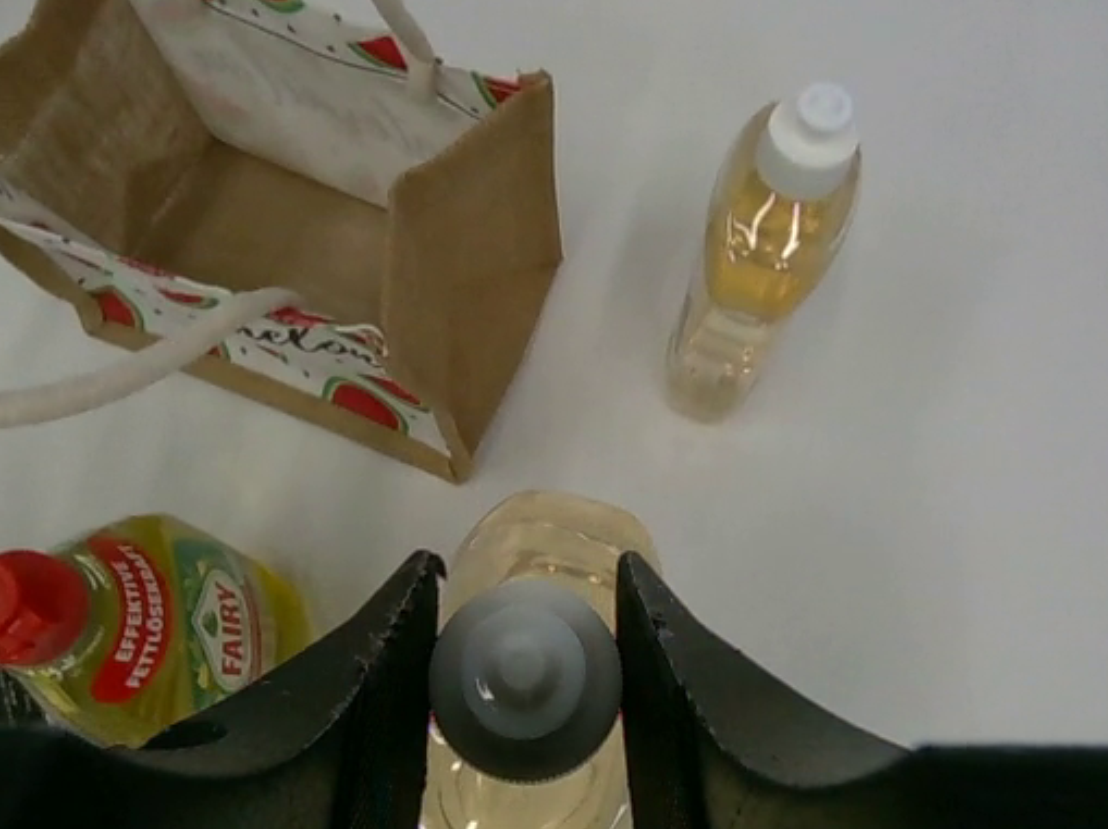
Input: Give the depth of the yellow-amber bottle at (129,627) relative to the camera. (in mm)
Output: 247
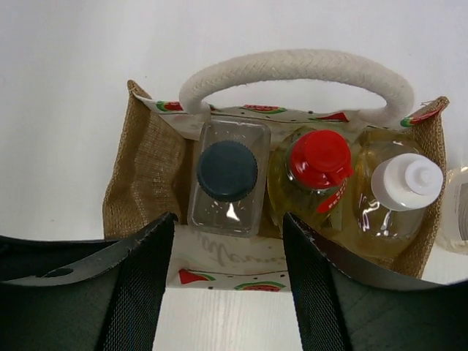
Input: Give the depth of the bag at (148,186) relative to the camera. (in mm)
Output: 252
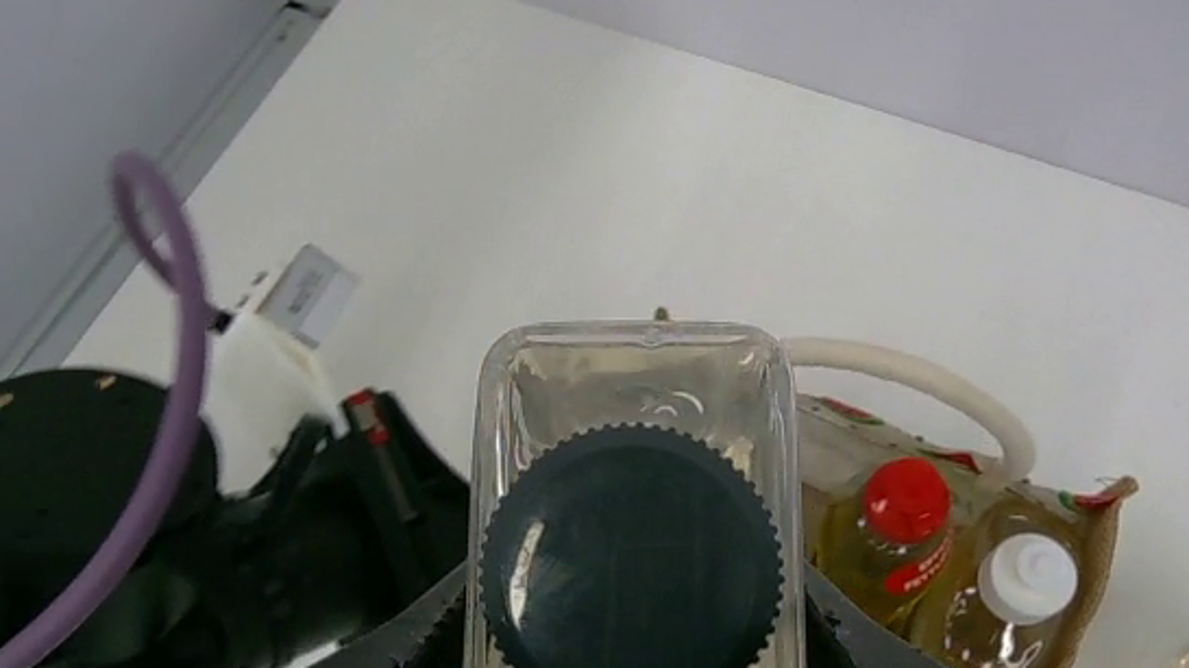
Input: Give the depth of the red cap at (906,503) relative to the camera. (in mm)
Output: 298
